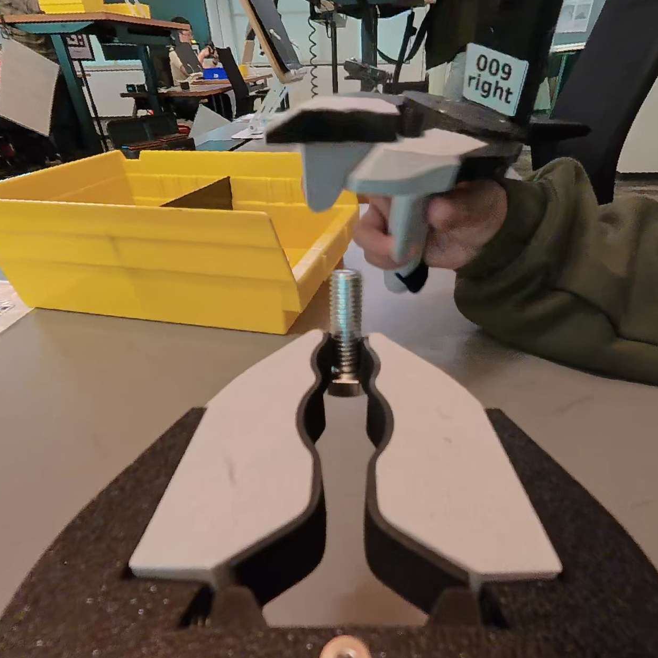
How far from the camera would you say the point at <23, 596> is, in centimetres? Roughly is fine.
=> 6 centimetres, roughly.
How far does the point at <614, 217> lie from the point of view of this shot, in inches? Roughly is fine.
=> Maybe 12 inches.
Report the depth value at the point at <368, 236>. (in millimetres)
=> It's about 277 millimetres away.
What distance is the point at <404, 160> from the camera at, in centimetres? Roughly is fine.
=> About 19 centimetres.
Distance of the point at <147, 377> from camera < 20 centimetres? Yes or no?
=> No
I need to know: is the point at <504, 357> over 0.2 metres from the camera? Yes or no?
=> Yes
